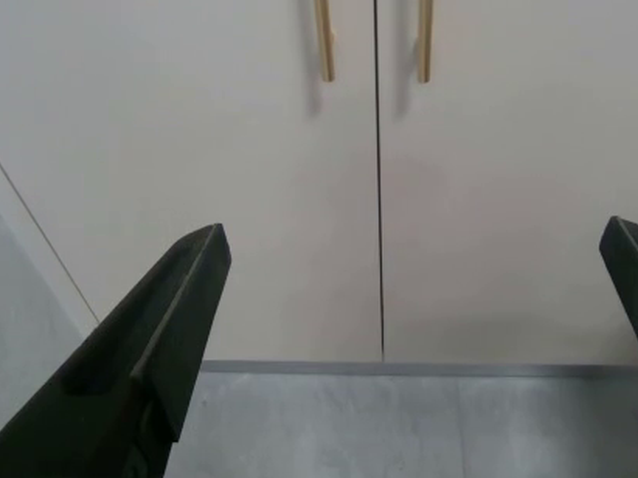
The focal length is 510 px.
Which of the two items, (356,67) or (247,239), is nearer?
(356,67)

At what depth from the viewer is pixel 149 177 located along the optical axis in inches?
20.33

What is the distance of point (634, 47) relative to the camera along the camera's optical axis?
1.227 ft

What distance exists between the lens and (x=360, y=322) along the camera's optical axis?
0.66m

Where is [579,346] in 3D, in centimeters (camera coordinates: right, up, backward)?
(36.2, -15.0, -65.9)

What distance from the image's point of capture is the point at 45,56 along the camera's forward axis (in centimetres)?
43.9

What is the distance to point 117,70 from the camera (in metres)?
0.44

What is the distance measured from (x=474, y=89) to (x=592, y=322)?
0.38 metres

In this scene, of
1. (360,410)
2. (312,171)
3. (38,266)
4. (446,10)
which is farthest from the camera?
(360,410)

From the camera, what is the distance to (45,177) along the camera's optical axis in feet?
1.74

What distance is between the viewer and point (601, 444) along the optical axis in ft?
2.27

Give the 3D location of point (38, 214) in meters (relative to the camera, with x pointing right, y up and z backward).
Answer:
(-0.291, 0.024, -0.565)

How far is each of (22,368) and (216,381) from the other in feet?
1.02

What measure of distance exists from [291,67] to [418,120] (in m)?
0.12

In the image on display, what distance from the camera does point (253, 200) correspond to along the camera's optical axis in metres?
0.53

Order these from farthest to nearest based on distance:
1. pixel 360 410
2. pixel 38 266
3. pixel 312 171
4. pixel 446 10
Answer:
pixel 360 410 → pixel 38 266 → pixel 312 171 → pixel 446 10

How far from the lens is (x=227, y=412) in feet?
2.67

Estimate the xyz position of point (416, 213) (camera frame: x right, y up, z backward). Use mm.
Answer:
(101, 26, -516)

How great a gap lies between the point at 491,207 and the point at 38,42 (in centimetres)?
41.9

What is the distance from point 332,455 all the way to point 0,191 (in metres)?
0.54

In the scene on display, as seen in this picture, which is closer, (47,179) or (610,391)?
(47,179)

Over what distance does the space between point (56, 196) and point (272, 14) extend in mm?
301

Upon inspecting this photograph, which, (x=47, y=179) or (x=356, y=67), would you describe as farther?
(x=47, y=179)
